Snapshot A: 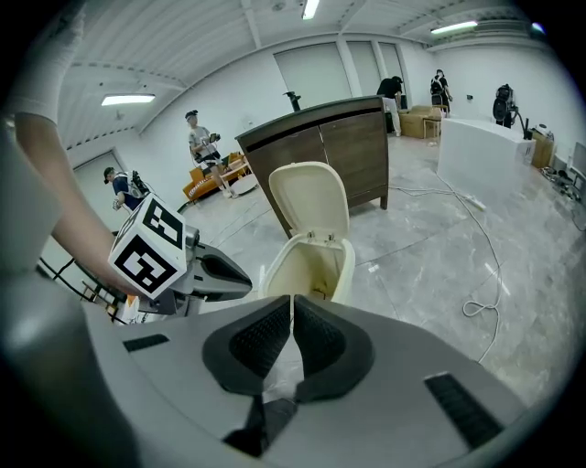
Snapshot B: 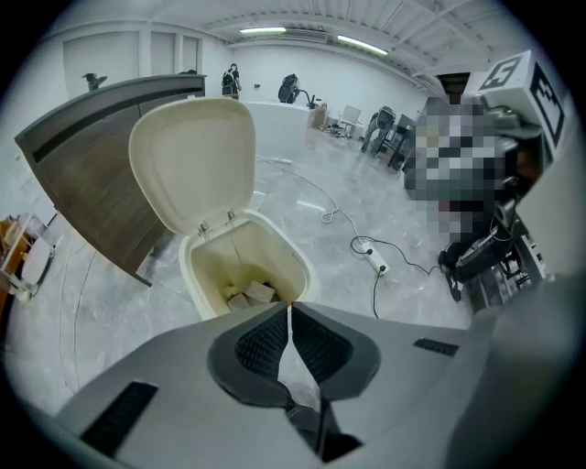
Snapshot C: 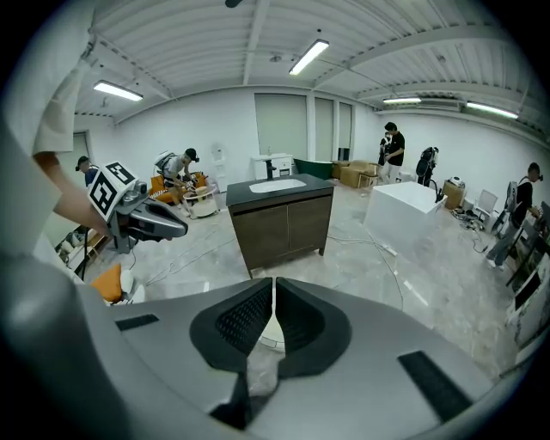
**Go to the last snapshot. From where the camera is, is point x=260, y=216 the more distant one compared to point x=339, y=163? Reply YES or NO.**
NO

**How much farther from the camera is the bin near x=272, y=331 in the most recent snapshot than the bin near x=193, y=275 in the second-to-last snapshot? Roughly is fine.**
20in

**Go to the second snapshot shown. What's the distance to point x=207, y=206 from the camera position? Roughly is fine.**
10in

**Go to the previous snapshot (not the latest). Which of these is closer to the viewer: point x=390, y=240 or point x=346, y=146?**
Point x=390, y=240

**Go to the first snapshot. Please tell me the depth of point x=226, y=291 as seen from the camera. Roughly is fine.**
7in

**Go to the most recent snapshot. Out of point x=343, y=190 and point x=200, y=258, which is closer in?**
Point x=200, y=258

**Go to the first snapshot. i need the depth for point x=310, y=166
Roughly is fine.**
10in

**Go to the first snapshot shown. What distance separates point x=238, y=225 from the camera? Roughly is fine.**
59in

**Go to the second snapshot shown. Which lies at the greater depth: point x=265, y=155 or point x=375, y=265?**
Point x=265, y=155

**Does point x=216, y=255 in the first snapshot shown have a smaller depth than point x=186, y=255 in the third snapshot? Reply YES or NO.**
YES

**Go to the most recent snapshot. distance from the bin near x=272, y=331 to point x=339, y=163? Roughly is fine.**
157in

